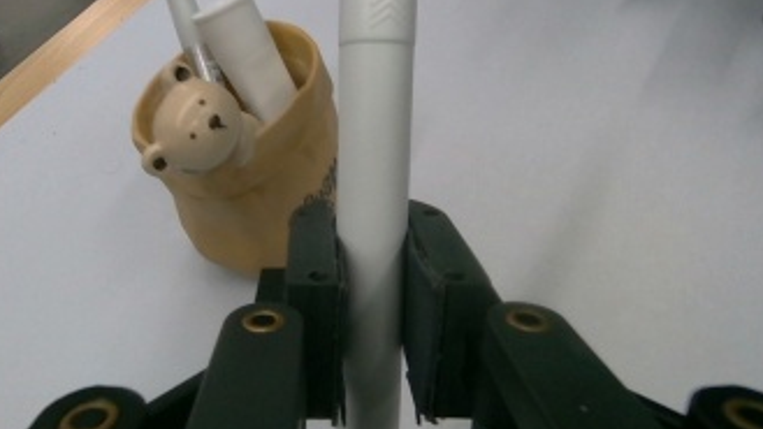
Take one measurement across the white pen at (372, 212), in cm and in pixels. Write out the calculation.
Real span ≈ 1.3 cm
Opposite edges: (337, 211), (407, 214)
Span in the image = sqrt((407 - 337)^2 + (214 - 211)^2) = 70 px
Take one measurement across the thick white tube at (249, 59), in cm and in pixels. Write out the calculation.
Real span ≈ 2.2 cm
Opposite edges: (224, 72), (276, 46)
Span in the image = sqrt((276 - 224)^2 + (72 - 46)^2) = 58 px
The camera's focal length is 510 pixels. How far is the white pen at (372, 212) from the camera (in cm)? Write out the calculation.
Depth = focal length * real span / span in the image = 510 * 1.3 / 70 = 9.5 cm
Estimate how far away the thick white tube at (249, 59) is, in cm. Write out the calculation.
Depth = focal length * real span / span in the image = 510 * 2.2 / 58 = 19.3 cm
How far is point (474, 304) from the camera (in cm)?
7.7
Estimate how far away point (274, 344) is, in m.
0.067
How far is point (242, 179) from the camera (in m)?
0.175
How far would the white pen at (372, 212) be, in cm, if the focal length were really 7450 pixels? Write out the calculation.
Depth = focal length * real span / span in the image = 7450 * 1.3 / 70 = 138.4 cm
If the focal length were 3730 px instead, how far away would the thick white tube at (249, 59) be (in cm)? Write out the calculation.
Depth = focal length * real span / span in the image = 3730 * 2.2 / 58 = 141.5 cm
